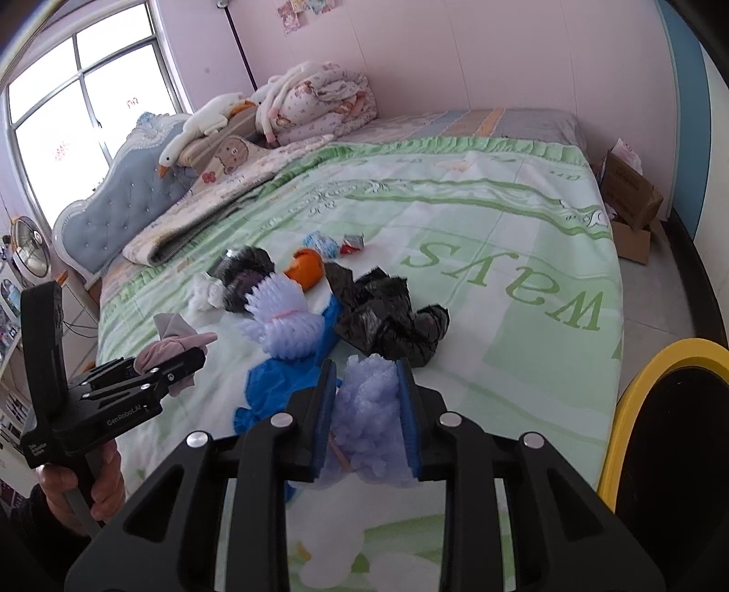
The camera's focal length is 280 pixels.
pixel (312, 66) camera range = 115.9 cm
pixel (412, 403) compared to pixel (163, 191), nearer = Pixel (412, 403)
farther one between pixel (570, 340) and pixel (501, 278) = Pixel (501, 278)
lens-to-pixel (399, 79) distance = 129.2 cm
